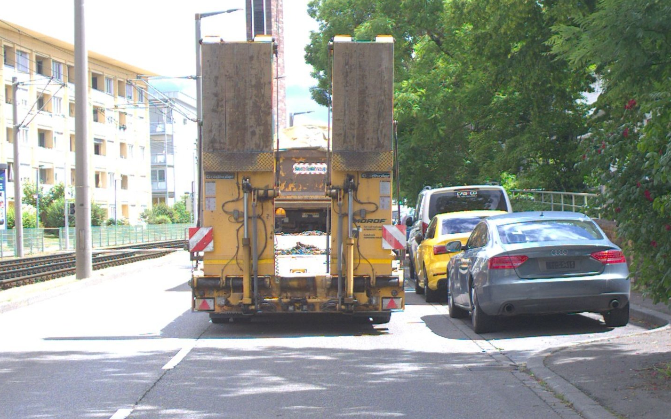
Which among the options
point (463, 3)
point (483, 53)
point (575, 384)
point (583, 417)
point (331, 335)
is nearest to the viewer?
point (583, 417)

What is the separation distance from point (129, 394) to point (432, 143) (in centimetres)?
2732

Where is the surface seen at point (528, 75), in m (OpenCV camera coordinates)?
(4.38, -3.05, 36.81)

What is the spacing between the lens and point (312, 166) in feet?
97.3

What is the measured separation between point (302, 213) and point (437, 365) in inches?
591

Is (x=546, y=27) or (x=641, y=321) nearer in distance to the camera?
(x=641, y=321)

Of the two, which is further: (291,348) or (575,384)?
(291,348)

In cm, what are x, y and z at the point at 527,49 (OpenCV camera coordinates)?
(450, -374, 3803)

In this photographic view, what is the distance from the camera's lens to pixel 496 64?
1550 inches

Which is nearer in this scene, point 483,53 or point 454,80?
point 483,53

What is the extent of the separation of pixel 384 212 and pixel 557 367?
14.6ft

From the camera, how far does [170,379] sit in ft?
47.1

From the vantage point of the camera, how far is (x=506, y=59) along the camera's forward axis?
3754cm

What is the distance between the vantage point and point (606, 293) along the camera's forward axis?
59.2 ft

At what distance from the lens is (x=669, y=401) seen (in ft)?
38.7

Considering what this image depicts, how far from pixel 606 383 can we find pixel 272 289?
20.7 ft

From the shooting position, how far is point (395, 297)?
18769mm

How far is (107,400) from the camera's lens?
12690mm

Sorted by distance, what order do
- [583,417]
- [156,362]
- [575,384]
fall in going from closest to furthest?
[583,417], [575,384], [156,362]

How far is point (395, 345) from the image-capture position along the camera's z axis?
17.7m

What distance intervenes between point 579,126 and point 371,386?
2655cm

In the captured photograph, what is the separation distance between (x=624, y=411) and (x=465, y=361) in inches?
173

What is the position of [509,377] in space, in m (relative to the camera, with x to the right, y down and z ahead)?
(1.54, 1.47, 14.23)
